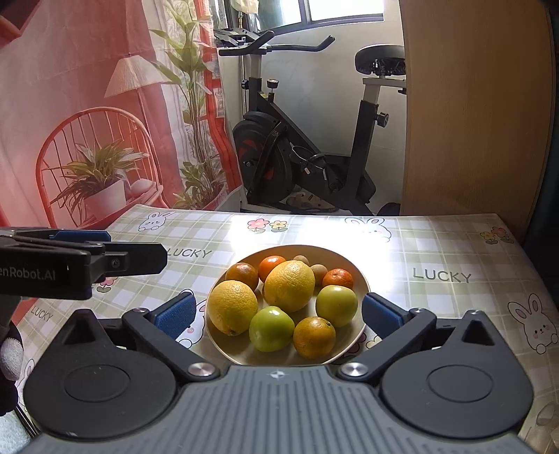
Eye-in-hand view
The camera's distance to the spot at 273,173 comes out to 124.2 centimeters.
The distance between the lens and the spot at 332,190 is 104.5 centimeters.
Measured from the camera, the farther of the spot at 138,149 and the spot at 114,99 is the spot at 138,149.
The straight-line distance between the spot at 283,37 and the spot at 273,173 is 73.7 centimeters.
